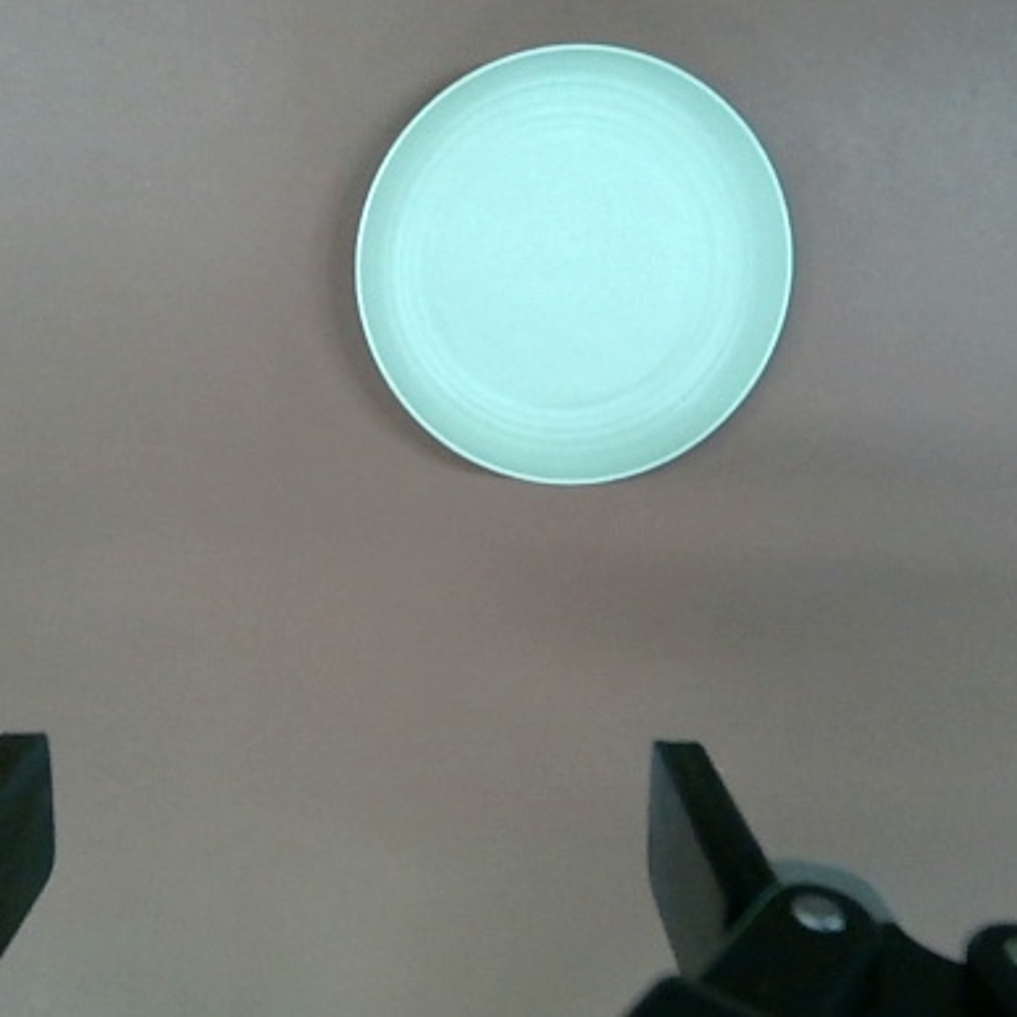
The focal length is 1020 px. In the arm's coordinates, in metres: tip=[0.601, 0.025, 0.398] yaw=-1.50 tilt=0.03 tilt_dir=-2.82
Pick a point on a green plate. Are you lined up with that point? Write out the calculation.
Green plate: pixel (576, 261)
Going straight down, the gripper lands at: (394, 396)
Error right in the image ≈ 0.099 m
Error up in the image ≈ 0.072 m
Image right, in the arm's axes = (cos(yaw), sin(yaw)) = (cos(-1.50), sin(-1.50)) = (0.071, -0.997)
Image up, in the arm's axes = (-sin(yaw), cos(yaw)) = (0.997, 0.071)
Move = error right × image right + error up × image up = 0.099 × (0.071, -0.997) + 0.072 × (0.997, 0.071) = (0.079, -0.094) m
Target = tip + move = (0.601, 0.025) + (0.079, -0.094) = (0.680, -0.069) m
Distance to move = √(0.079² + (-0.094)²) = 0.123 m
Lined up (within 0.02 m)? 0.123 ≥ 0.02, so no
